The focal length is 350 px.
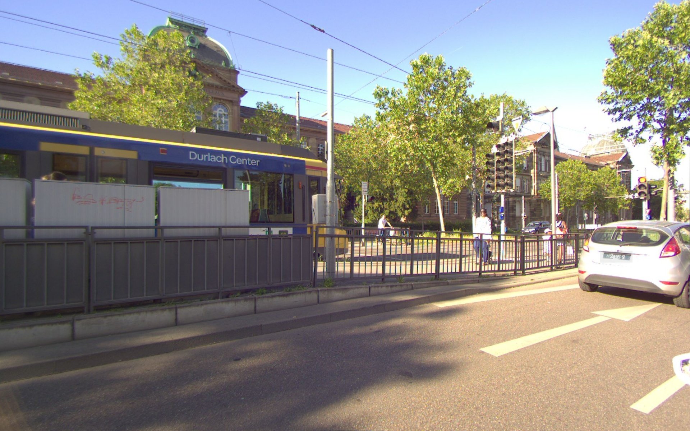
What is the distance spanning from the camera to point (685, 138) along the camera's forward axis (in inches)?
666

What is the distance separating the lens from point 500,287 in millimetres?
7225

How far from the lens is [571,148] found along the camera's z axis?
23440 mm

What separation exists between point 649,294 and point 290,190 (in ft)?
26.4

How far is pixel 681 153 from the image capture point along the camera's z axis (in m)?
16.1

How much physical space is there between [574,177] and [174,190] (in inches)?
2903

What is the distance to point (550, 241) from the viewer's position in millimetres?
10119

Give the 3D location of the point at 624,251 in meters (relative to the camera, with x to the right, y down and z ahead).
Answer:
(5.03, 0.59, 6.45)

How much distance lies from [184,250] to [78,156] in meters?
4.41

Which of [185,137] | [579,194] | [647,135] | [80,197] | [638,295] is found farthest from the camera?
[579,194]

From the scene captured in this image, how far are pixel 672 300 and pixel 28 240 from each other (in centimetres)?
930

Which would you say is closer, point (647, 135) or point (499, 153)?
point (499, 153)

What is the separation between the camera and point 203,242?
460cm

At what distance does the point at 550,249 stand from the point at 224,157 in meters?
9.09

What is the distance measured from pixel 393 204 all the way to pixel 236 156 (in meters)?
41.3

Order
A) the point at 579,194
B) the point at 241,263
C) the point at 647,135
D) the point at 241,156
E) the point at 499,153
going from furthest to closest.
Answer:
the point at 579,194 > the point at 647,135 > the point at 499,153 > the point at 241,156 > the point at 241,263

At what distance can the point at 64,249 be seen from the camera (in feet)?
12.5

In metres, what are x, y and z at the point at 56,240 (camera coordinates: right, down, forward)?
(-3.09, 0.23, 3.77)

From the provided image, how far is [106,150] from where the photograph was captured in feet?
23.2

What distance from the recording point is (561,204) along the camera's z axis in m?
79.4

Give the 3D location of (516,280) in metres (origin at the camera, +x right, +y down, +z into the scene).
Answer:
(3.73, 1.32, 7.80)

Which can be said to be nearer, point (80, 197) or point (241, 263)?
point (80, 197)

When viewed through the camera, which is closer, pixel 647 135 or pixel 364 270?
pixel 364 270
